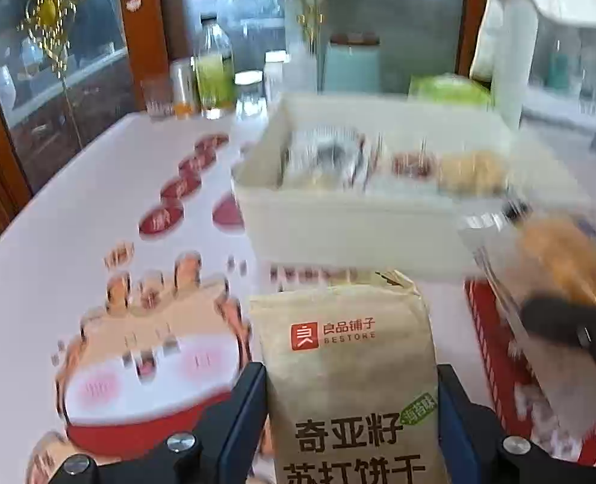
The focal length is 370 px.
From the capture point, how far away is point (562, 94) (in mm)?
442

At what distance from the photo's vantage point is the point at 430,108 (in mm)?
439

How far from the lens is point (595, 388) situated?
0.348 feet

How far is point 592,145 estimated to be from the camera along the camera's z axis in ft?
1.623

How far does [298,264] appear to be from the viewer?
0.330 meters

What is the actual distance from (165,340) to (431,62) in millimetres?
694

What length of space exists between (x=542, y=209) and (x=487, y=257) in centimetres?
3.8

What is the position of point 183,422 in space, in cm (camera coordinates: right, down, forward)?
(-8.5, 12.4, 23.1)

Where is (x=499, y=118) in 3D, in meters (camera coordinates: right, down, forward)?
(0.263, -0.174, 0.426)

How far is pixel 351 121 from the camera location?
469 mm

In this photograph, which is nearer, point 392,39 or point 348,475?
point 348,475

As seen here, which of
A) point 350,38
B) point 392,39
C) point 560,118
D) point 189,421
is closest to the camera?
point 189,421

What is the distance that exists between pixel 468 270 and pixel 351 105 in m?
0.267

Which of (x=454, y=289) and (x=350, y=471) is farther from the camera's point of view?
(x=454, y=289)

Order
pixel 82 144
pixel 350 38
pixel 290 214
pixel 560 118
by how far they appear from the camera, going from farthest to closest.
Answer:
pixel 82 144 → pixel 350 38 → pixel 560 118 → pixel 290 214

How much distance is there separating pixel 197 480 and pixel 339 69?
62.7cm

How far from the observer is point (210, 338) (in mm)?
286

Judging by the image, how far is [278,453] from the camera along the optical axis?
3.87 inches

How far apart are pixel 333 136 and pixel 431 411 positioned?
369 mm

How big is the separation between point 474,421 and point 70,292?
0.390m

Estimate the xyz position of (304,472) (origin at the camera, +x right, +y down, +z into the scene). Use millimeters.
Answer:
(0, 68, 94)

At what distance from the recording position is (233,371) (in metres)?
0.262
